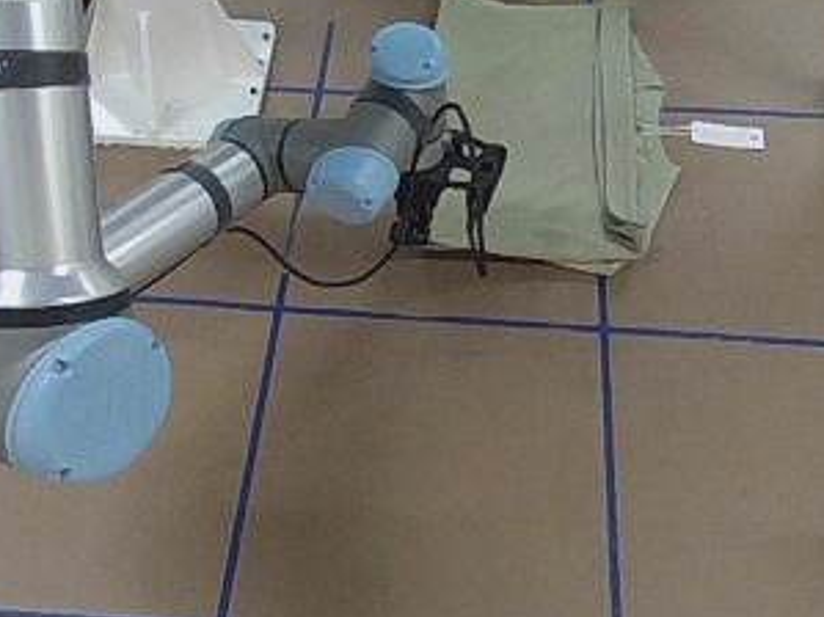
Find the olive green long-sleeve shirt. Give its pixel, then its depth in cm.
(569, 92), 146.8 cm
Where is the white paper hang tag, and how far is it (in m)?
(712, 133), 1.430 m
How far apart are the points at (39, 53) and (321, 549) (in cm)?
60.8
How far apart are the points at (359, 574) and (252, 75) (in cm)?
76.7
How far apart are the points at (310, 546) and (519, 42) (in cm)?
84.3
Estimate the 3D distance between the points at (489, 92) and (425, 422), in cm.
54.9
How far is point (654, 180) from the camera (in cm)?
136.4
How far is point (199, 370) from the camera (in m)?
1.198
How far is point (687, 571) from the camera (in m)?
1.056
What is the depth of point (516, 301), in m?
1.258
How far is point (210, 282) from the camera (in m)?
1.271
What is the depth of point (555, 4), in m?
1.566
